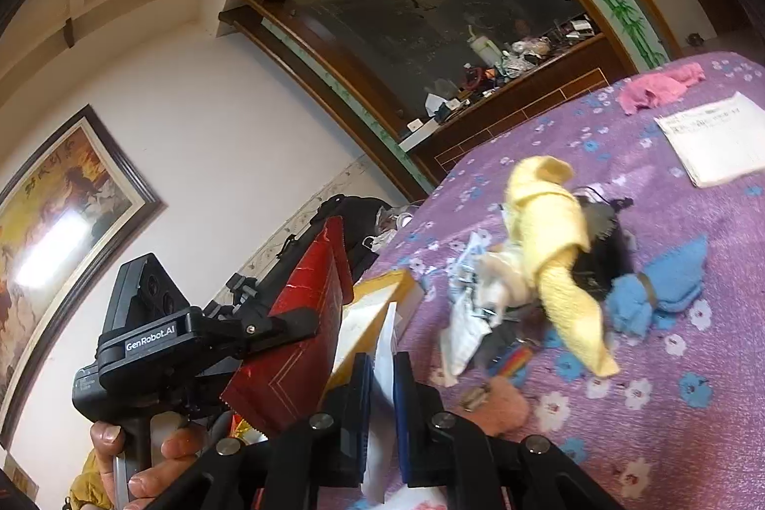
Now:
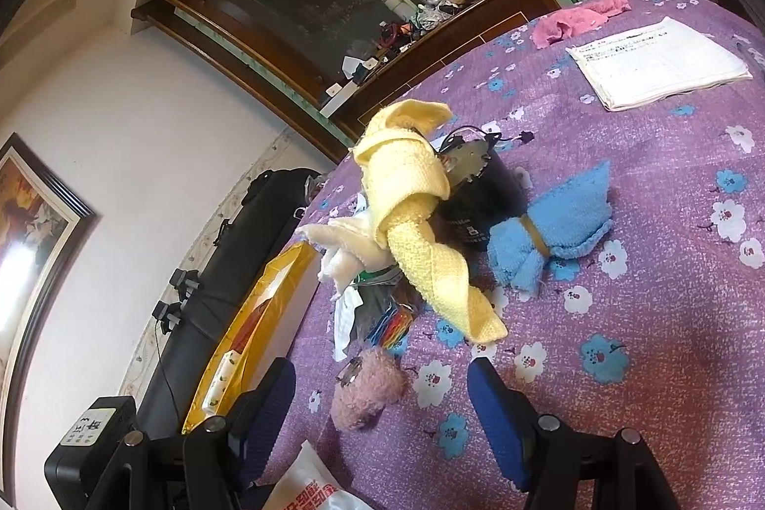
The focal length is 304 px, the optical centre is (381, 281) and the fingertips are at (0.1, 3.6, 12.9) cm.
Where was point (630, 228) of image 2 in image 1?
[715, 290]
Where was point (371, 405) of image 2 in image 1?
[502, 427]
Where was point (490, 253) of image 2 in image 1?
[611, 302]
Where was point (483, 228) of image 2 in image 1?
[600, 280]
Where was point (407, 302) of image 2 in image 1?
[535, 338]
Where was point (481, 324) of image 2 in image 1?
[601, 361]
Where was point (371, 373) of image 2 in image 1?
[504, 399]
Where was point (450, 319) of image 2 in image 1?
[579, 355]
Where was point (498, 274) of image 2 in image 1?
[616, 321]
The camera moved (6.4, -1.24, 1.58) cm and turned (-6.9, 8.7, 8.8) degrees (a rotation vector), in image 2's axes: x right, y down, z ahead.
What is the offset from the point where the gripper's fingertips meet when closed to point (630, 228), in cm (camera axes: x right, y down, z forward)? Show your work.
Same point in image 1: (715, 290)
Lens distortion: too large to triangulate
Estimated depth ≈ 11.8 cm
Right of the camera ≈ 13.1 cm
Down from the camera ≈ -2.8 cm
Offset = (right, down, depth) - fingertips = (13.1, -2.8, 11.8) - (0.1, 3.6, 12.9) = (13.0, -6.4, -1.1) cm
Would the fingertips close on that exact spot? no
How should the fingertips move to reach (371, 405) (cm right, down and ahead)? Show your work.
Same point in image 1: (502, 427)
Lens distortion: too large to triangulate
Estimated depth ≈ 16.7 cm
Right of the camera ≈ -0.6 cm
Down from the camera ≈ 7.2 cm
Offset = (right, down, depth) - fingertips = (-0.6, 7.2, 16.7) - (0.1, 3.6, 12.9) = (-0.7, 3.6, 3.8) cm
Would the fingertips close on that exact spot? no
